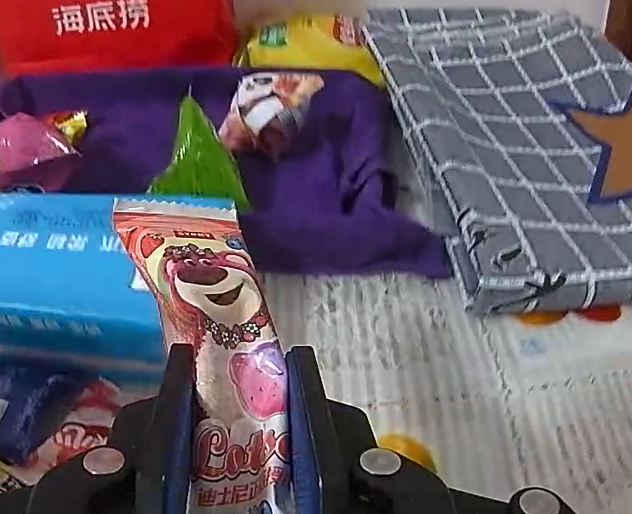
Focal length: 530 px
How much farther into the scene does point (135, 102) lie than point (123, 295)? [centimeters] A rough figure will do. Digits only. 22
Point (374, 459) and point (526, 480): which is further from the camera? point (526, 480)
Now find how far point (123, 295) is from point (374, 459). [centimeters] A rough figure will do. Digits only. 16
